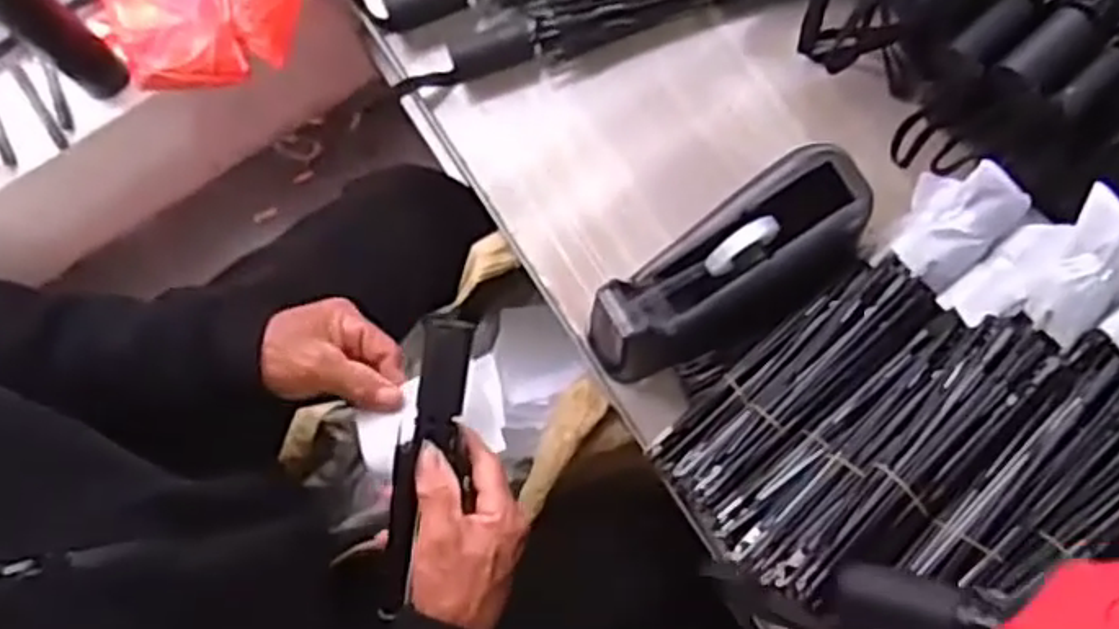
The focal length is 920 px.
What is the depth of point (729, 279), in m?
0.565
